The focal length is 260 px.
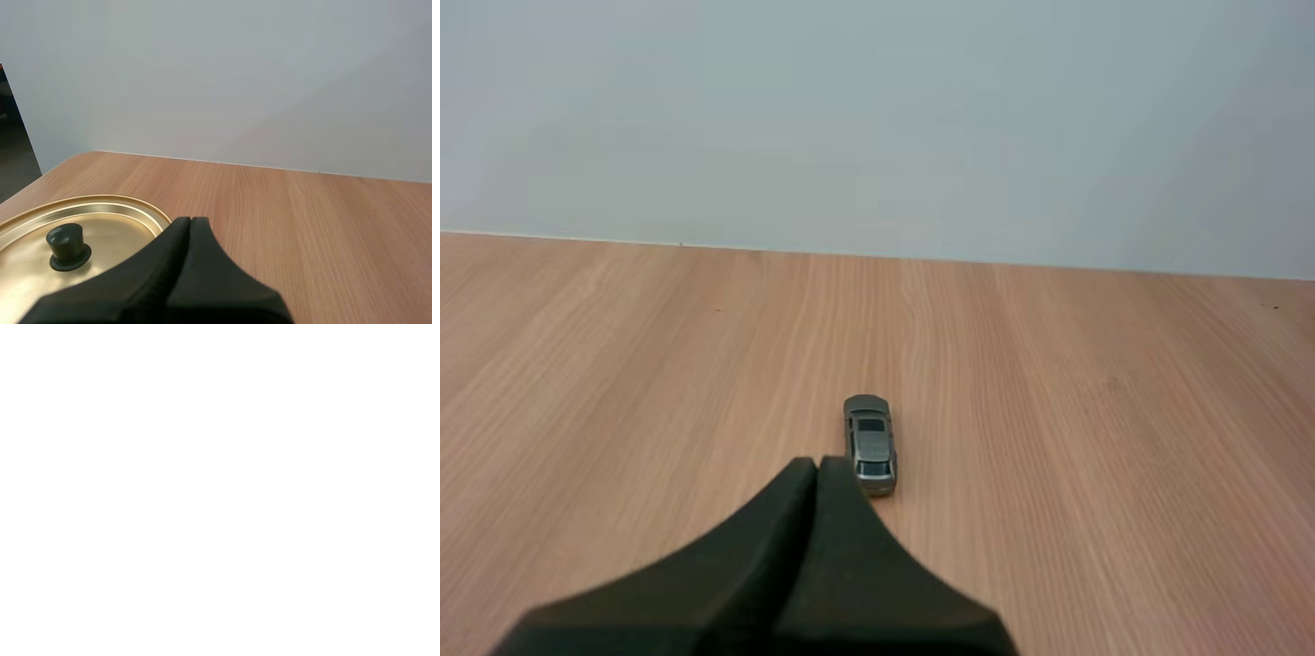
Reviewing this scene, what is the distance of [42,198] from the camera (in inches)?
15.10

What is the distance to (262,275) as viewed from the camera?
0.278m

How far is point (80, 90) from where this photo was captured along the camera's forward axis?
47.4 centimetres

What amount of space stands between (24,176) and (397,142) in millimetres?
2066

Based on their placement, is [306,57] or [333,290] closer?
[333,290]

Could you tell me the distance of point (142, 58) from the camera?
0.431 m

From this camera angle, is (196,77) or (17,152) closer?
(196,77)

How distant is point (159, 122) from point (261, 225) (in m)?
0.265

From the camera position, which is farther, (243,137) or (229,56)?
(243,137)

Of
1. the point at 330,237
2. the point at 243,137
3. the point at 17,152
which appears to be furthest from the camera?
the point at 17,152

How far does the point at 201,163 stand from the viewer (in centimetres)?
50.1

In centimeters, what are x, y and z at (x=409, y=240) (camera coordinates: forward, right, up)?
(33.5, 24.3, -10.2)

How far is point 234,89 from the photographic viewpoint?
17.18 inches

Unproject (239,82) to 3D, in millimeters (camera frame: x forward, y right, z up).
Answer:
(430, 31, 129)

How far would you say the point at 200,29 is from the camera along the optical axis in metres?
0.399

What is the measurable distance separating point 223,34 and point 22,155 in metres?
2.202

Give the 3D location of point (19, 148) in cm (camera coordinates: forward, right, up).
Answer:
(208.8, -161.5, 10.1)

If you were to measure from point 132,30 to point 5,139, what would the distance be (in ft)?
8.129

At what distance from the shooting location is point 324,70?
1.330 feet

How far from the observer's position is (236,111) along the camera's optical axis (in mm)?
454

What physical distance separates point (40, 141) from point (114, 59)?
0.256m

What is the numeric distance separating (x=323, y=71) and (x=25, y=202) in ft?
1.589

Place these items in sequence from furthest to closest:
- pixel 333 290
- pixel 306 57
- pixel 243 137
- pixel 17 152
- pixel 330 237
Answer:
pixel 17 152 → pixel 243 137 → pixel 306 57 → pixel 330 237 → pixel 333 290
